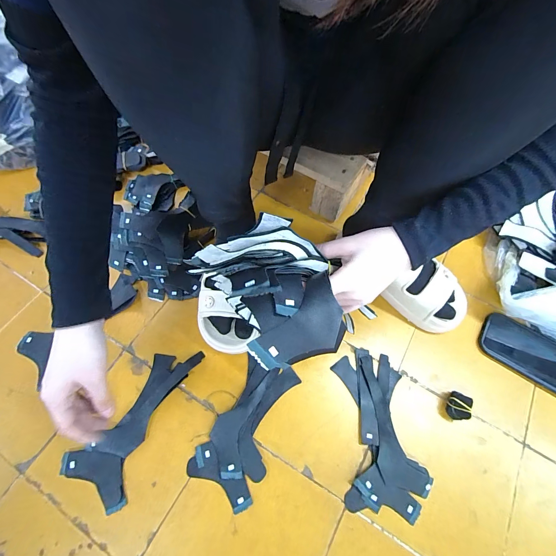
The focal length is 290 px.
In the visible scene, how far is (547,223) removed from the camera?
1.721 ft

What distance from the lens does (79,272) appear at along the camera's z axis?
313 mm

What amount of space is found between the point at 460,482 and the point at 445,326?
221mm

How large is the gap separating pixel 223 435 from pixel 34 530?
256 millimetres

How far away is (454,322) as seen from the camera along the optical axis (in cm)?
47.8

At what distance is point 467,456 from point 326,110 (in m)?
0.527

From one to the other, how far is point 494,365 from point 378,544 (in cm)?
32.2

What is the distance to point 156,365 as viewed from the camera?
0.467 m

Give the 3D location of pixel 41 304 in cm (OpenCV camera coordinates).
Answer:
(-41.2, 4.7, 50.7)

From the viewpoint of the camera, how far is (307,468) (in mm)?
412

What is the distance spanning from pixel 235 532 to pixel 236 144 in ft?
1.532

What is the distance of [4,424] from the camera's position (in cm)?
42.8

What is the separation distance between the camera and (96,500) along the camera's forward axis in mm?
388

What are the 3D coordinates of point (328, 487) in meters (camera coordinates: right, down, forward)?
(0.070, 0.289, 0.402)

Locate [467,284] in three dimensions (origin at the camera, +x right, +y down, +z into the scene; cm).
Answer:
(36.3, 1.3, 55.7)

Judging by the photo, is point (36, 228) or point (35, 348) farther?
point (36, 228)

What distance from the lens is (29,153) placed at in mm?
604

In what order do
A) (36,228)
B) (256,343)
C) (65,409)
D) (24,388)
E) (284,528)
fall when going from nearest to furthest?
(256,343), (65,409), (284,528), (24,388), (36,228)

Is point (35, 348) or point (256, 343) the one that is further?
point (35, 348)

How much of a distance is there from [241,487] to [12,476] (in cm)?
31.9

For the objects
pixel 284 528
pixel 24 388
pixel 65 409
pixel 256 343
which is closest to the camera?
pixel 256 343

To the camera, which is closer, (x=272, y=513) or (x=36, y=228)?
(x=272, y=513)

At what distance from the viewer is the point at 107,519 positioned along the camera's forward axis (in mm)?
379
